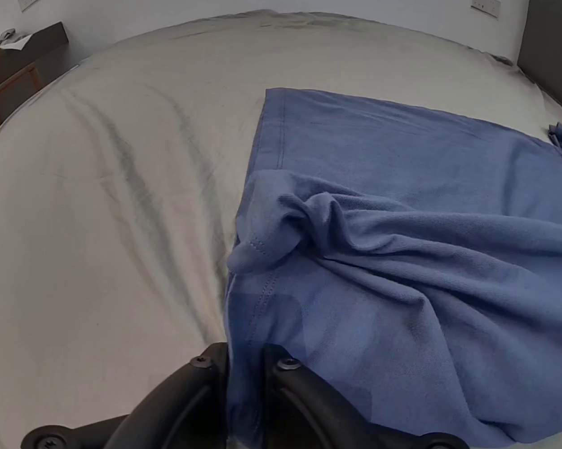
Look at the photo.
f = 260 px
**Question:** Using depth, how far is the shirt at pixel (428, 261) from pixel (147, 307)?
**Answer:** about 6.0 inches

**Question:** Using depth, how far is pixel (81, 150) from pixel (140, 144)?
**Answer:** about 3.4 inches

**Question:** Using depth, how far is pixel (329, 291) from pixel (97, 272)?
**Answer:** about 5.3 inches

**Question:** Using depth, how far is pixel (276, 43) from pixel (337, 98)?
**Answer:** about 12.5 inches

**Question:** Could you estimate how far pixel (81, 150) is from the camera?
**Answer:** about 8.4 inches

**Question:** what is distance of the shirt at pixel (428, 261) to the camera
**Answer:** about 5.0 inches

